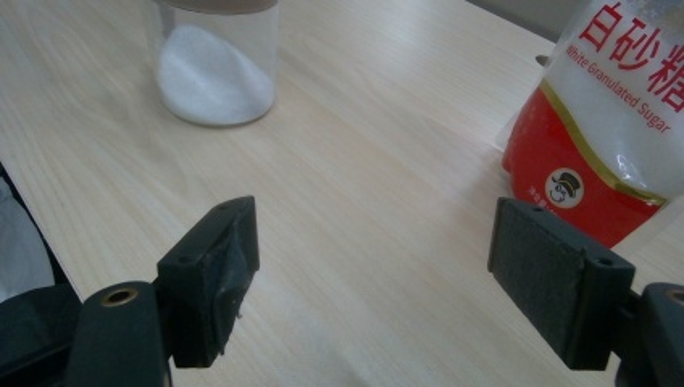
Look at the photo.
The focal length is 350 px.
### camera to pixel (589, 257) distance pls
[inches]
2.7 in.

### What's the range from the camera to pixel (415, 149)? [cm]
26.0 cm.

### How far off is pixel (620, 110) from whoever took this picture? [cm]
16.8 cm.

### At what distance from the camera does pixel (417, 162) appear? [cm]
24.9 cm.

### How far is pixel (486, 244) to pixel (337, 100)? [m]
0.160 m.

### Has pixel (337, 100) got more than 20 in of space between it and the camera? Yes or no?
No.

